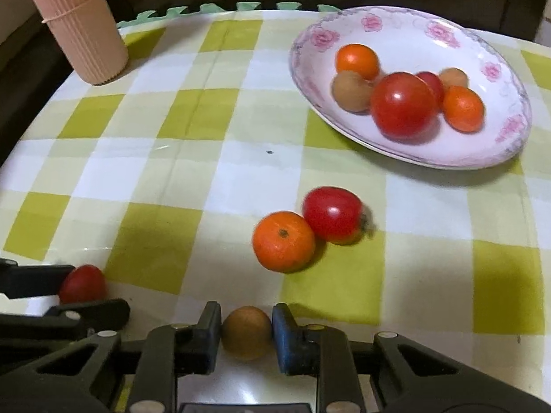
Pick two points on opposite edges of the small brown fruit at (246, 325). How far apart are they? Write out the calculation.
Actual size ≈ 2.4 cm
Endpoints: (246, 306), (246, 360)
Size in the image = 360 − 306 = 54 px
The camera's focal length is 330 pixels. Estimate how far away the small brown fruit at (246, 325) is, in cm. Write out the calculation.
Depth = focal length × actual size / size in the image = 330 × 2.4 / 54 = 14.7 cm
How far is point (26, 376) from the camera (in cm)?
5.9
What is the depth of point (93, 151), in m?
0.249
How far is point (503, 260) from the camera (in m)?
0.156
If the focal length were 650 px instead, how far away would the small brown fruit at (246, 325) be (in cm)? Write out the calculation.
Depth = focal length × actual size / size in the image = 650 × 2.4 / 54 = 28.9 cm
